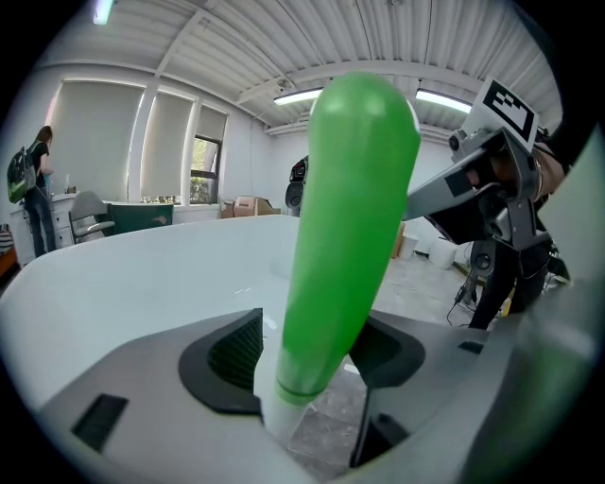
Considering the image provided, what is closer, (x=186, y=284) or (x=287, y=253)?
(x=186, y=284)

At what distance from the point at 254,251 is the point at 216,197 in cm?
280.0

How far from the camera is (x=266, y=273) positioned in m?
1.048

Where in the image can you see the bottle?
[349, 218]

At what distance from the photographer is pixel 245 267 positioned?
0.882 meters

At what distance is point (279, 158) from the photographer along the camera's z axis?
3.577 m

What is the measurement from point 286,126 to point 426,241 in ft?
13.387

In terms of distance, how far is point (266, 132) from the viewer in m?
3.208

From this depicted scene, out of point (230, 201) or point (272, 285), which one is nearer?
point (272, 285)

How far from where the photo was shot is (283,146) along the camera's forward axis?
345.5cm

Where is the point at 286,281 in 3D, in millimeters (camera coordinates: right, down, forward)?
(-126, 296, 1027)

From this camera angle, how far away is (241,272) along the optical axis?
0.855 m

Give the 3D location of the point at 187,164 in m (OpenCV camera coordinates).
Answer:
(-2.146, -1.412, 2.017)

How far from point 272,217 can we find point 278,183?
3.074 metres

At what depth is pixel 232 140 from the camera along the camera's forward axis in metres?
2.646

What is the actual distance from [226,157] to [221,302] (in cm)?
321.1

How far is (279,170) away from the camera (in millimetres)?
3662

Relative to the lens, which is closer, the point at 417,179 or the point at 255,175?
the point at 417,179
